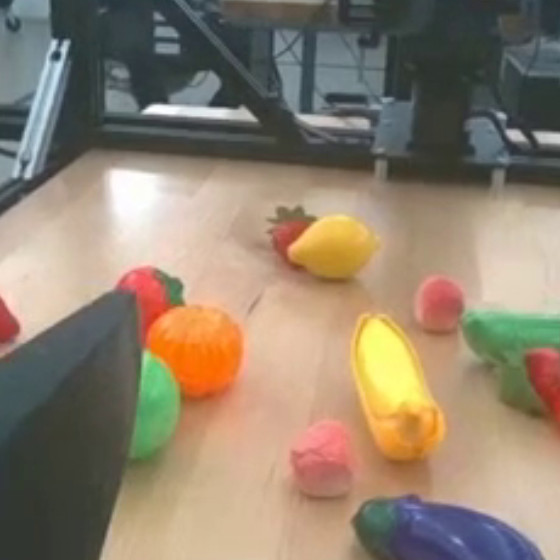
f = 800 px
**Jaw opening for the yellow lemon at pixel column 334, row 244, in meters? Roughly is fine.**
0.05 m, roughly.

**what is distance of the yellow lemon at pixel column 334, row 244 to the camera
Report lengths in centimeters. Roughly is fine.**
Approximately 53 cm.

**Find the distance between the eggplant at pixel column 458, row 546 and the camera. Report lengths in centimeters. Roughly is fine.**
Around 29 cm.

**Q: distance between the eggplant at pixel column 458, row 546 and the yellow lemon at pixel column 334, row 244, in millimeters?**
It's about 264 mm.

